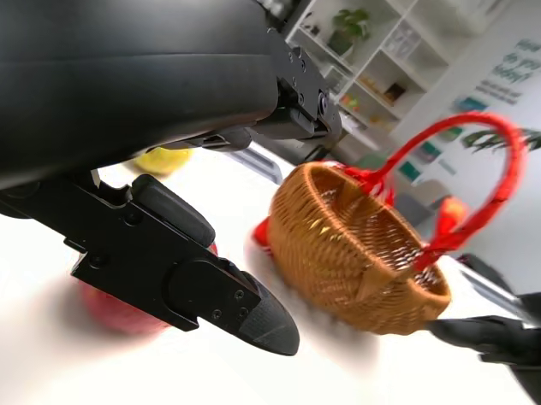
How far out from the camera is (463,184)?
114.41 inches

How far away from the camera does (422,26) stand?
11.497ft

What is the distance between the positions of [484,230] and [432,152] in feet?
3.370

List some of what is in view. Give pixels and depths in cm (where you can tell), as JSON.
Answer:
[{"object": "basket", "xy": [356, 254], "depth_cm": 24.8}, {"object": "apple", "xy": [112, 312]}]

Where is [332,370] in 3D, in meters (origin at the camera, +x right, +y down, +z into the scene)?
(0.050, 0.135, 0.270)

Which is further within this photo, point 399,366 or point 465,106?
point 465,106

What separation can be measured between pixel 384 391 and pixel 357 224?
180mm

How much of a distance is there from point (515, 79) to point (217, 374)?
141.79 inches

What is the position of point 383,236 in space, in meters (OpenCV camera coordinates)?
(0.136, 0.041, 0.404)

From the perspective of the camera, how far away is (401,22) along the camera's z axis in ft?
11.243

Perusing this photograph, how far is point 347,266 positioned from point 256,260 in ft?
0.319

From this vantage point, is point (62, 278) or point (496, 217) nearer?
point (62, 278)

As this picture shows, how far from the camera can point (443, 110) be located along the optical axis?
11.208ft

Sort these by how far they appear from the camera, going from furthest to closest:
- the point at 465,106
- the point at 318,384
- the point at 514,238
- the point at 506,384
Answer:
the point at 465,106, the point at 514,238, the point at 506,384, the point at 318,384

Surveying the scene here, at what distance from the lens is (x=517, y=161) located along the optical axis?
0.218 metres

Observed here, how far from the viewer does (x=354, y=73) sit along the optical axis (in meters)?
3.521

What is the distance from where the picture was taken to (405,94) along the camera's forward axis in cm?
390.0

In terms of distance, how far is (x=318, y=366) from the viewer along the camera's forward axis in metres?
0.263
